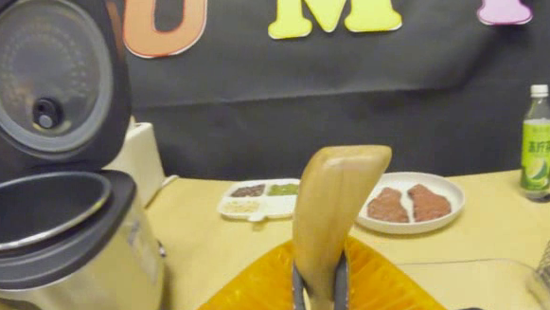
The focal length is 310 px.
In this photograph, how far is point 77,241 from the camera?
0.18 metres

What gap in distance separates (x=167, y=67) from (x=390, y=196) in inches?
25.97

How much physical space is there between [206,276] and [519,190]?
568 millimetres

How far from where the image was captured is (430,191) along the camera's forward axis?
0.50 m

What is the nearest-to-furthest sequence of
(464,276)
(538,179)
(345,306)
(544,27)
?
(345,306) < (464,276) < (538,179) < (544,27)

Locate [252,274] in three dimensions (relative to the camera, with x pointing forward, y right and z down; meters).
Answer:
(0.112, -0.010, 0.054)

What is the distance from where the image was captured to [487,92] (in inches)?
24.78

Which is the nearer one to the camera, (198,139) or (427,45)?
(427,45)

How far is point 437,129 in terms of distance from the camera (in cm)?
69.7

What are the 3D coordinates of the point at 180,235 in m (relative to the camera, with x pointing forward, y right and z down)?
(0.473, -0.159, 0.153)

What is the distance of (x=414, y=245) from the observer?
377 millimetres

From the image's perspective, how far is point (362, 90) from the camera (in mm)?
732

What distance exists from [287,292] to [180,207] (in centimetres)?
52.9

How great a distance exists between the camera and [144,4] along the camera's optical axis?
2.351 feet

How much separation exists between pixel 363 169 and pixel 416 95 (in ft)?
2.29

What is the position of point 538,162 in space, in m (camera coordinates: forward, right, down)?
(0.374, 0.440, 0.032)

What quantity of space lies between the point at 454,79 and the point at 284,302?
0.77 m

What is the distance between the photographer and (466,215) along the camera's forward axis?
1.373 feet

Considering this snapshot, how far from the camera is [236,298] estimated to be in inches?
3.75

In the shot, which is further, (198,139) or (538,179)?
(198,139)

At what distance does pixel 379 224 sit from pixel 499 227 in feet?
0.64

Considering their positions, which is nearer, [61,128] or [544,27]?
[61,128]

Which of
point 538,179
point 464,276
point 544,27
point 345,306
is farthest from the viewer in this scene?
point 544,27
